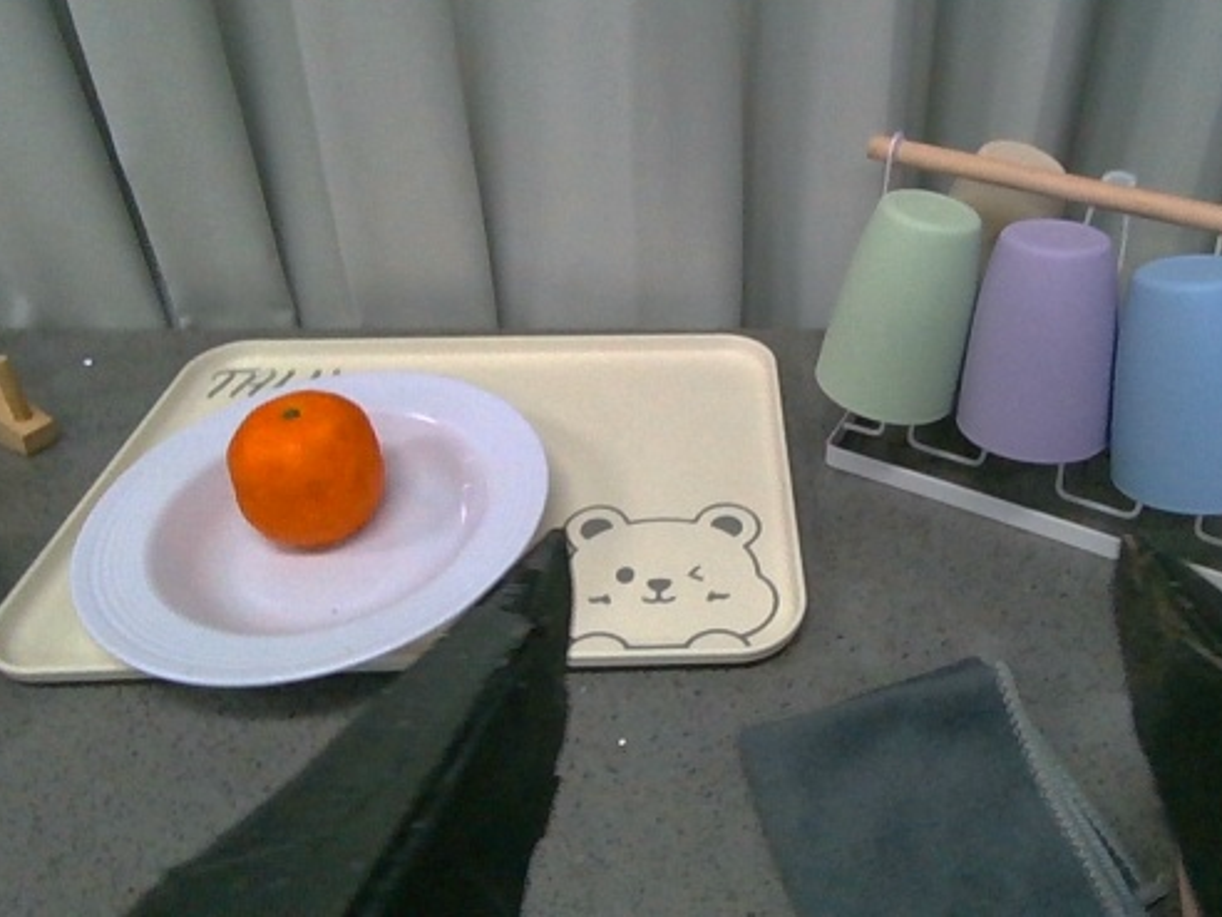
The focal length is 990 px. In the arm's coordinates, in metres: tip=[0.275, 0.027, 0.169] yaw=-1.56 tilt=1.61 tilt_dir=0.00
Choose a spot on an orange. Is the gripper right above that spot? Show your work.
Orange: pixel (304, 458)
Going straight down, the gripper lands: below the picture
Error right in the picture ≈ -0.222 m
Error up in the picture ≈ 0.315 m
Picture right, in the arm's axes = (cos(yaw), sin(yaw)) = (cos(-1.56), sin(-1.56)) = (0.011, -1.000)
Picture up, in the arm's axes = (-sin(yaw), cos(yaw)) = (1.000, 0.011)
Move = error right * picture right + error up * picture up = -0.222 * (0.011, -1.000) + 0.315 * (1.000, 0.011) = (0.313, 0.225) m
Goal = tip + move = (0.275, 0.027) + (0.313, 0.225) = (0.588, 0.252) m
Distance to move = sqrt(0.313^2 + 0.225^2) = 0.385 m
Lined up (within 0.02 m)? 0.385 >= 0.02, so no
